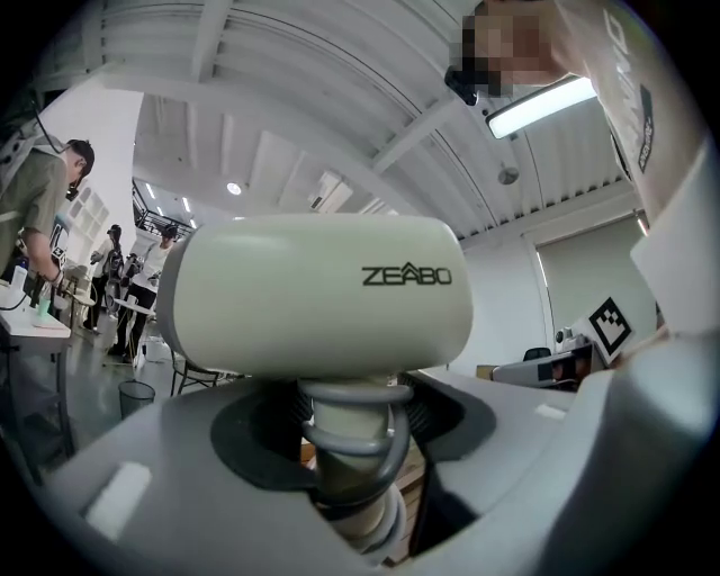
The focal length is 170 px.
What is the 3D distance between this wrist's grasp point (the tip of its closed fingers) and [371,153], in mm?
2037

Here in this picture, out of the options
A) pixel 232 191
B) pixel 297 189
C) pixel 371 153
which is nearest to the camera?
pixel 371 153

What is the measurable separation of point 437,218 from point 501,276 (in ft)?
4.146

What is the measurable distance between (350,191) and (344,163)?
13.256 feet

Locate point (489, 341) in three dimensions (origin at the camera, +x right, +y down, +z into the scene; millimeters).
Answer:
(1863, 780, 1939)

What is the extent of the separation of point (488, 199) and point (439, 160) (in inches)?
37.24

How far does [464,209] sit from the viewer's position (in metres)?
2.011

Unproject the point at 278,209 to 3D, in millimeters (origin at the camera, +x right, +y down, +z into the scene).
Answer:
(-3473, -3402, 6861)

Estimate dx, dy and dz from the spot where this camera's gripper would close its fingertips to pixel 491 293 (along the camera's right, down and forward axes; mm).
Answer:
(1967, 58, 1989)

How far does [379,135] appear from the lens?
1.328m

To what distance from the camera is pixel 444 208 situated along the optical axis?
6.836 feet

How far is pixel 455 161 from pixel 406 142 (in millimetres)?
643

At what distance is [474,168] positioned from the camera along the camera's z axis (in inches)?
56.76

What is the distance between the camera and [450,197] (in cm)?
187.8

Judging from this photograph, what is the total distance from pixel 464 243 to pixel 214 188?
8.573m

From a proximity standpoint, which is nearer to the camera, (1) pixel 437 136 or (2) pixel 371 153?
(1) pixel 437 136

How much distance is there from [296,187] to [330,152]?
5.374m

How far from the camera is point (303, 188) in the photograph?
5662 mm

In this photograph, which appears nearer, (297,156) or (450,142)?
(450,142)

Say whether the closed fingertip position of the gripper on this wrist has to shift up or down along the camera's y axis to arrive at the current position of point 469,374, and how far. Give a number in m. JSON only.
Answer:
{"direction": "down", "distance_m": 1.219}

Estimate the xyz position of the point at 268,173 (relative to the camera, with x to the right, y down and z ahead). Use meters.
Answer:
(-3.283, -4.197, 5.274)

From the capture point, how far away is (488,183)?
1558 millimetres

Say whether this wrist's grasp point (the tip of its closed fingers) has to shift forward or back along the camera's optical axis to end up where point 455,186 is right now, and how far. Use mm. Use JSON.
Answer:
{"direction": "forward", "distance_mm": 1592}

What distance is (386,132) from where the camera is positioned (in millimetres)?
1287

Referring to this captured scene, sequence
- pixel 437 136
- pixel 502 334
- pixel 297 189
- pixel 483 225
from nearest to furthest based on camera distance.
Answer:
pixel 437 136, pixel 502 334, pixel 483 225, pixel 297 189

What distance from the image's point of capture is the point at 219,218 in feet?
18.194

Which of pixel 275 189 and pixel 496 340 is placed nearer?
pixel 496 340
